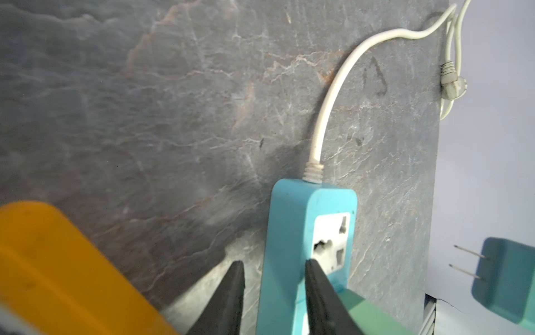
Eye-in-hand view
Is the fingertip distance to the light blue plastic socket block near x=301, y=200 shorter than 5.5 cm? (yes/no) -> Yes
